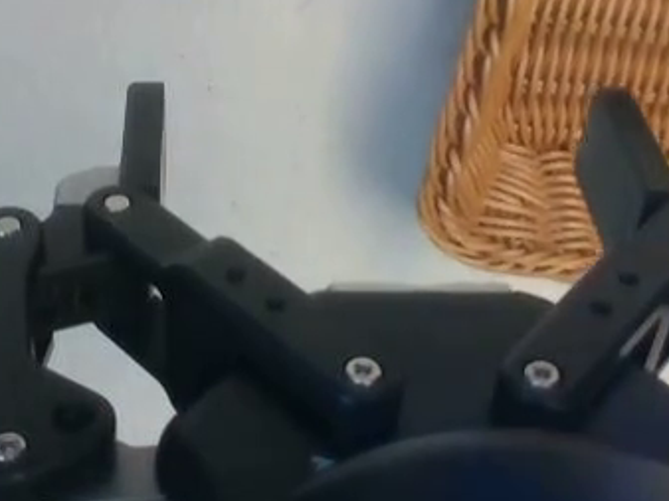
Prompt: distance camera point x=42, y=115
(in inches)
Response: Its depth is about 20 in.

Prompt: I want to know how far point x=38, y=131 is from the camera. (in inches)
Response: Somewhere near 20 in.

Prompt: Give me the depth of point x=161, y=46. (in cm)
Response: I'd estimate 48 cm.

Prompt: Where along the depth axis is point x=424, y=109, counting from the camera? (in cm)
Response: About 50 cm.

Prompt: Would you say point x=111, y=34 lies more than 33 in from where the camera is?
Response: No.

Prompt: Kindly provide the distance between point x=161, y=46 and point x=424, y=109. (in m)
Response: About 0.11 m, straight-line.

